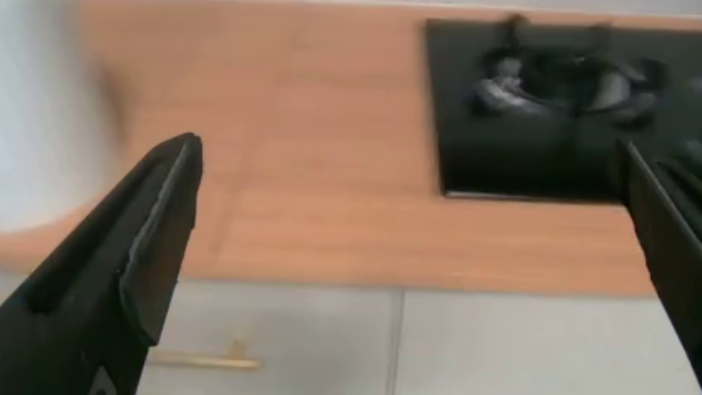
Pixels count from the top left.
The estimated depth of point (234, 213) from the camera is 510 mm.
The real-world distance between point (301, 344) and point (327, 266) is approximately 143 mm.
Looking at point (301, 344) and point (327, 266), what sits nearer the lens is point (327, 266).
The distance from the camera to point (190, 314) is 533 mm.
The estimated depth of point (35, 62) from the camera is 405 mm.
